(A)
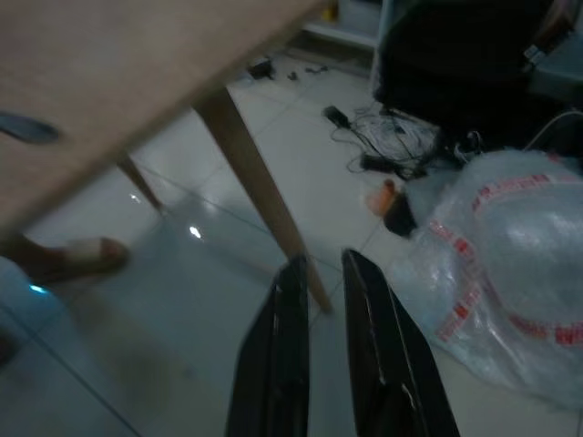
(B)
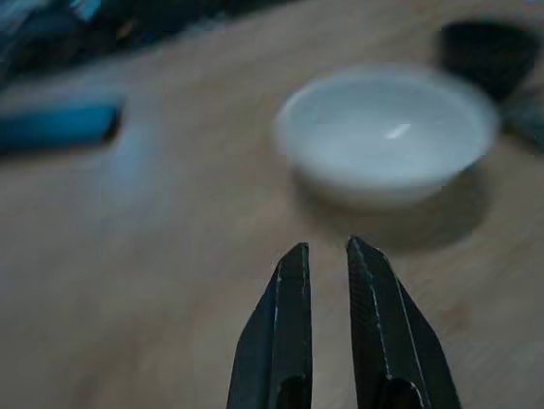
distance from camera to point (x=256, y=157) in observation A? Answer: Point (x=256, y=157) in observation A sits about 0.500 m away.
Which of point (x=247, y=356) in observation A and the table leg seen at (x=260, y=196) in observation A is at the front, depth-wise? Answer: Should be point (x=247, y=356) in observation A.
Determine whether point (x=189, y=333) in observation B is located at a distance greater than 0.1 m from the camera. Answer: Yes.
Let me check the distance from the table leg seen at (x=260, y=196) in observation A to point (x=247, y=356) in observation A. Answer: They're about 0.473 m apart.
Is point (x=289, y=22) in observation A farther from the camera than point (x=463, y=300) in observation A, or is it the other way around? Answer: Looks like point (x=463, y=300) in observation A.
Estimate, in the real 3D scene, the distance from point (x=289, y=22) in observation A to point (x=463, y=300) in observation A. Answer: approx 0.743 m
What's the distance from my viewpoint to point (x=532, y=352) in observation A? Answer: It's roughly 0.721 m from the lens.
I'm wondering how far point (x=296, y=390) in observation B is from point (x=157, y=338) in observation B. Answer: ~0.179 m
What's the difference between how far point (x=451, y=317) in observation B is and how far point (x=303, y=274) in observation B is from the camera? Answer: 0.120 m farther.
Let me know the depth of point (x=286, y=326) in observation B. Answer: About 0.073 m from the camera.
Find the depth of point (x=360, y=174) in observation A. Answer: Somewhere near 1.142 m.
